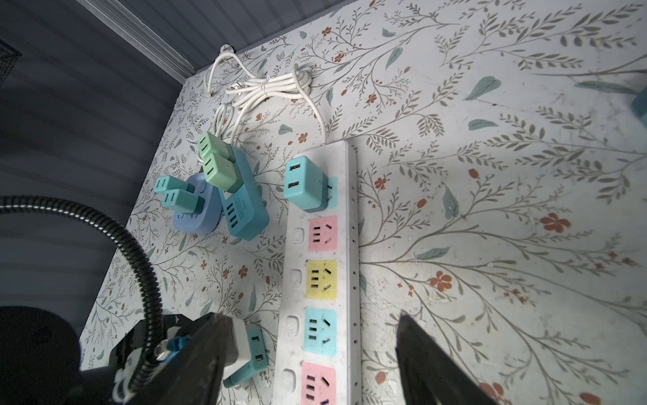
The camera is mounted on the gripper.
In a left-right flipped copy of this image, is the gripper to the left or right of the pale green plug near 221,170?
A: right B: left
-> B
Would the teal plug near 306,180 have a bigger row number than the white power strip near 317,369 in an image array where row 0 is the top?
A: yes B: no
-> B
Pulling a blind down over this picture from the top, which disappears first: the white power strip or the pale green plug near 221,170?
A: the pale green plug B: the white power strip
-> A
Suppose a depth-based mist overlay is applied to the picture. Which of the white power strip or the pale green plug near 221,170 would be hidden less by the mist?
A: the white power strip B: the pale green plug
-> A
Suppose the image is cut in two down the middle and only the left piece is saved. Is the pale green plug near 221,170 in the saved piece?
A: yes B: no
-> A
